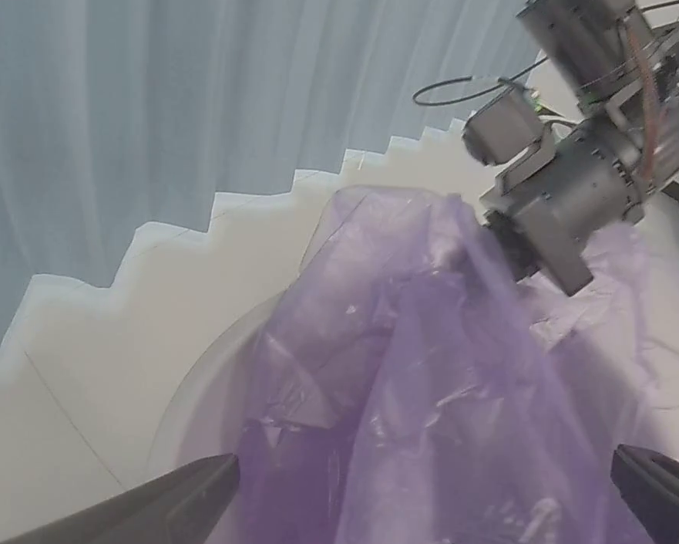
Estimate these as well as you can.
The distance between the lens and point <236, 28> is 0.575 m.
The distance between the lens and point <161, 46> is 0.497 m.
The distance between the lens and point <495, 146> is 0.179 m.
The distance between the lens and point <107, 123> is 0.480 m.
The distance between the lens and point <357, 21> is 0.728 m.
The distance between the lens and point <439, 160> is 1.204 m.
